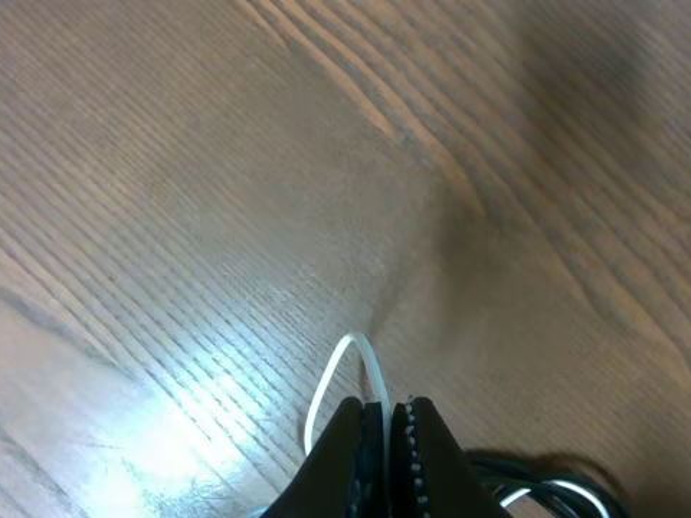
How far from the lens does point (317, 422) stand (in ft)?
0.806

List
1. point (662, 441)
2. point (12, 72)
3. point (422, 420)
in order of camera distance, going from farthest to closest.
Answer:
point (12, 72) > point (662, 441) > point (422, 420)

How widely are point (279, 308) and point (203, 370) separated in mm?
51

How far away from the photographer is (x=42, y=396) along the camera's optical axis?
0.254 metres

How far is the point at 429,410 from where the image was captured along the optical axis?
84 mm

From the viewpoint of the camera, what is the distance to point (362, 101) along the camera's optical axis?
0.248m

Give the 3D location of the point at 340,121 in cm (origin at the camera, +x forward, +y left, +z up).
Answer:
(24.8, 0.2, 7.2)

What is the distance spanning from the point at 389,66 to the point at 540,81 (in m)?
0.082

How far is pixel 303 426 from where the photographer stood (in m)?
0.246

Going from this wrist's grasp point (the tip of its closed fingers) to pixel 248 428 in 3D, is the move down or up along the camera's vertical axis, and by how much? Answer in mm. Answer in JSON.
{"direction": "down", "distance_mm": 54}

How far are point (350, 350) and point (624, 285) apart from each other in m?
0.150

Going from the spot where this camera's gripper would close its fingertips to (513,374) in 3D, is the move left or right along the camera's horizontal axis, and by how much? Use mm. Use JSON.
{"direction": "right", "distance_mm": 81}

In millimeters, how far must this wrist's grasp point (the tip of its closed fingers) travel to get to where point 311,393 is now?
157

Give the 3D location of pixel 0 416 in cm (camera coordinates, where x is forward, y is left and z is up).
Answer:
(25.5, 17.6, -8.1)

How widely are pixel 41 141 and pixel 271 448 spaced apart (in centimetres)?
20.0

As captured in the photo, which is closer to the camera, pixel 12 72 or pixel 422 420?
pixel 422 420

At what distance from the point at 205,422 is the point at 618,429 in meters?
0.219

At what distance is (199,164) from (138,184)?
0.033 meters

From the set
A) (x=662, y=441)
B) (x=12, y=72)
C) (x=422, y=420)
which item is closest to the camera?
(x=422, y=420)

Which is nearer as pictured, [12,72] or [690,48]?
[690,48]

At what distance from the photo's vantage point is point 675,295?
0.236m

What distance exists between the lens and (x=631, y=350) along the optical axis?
237 millimetres

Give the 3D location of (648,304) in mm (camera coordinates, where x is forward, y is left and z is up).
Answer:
(237, -163, -24)

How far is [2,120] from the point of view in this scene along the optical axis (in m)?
0.258

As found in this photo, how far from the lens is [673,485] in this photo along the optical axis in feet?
0.768

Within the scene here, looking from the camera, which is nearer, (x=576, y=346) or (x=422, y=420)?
(x=422, y=420)

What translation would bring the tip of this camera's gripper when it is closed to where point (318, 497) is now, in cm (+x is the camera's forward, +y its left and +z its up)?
(-3.6, 1.1, 0.4)
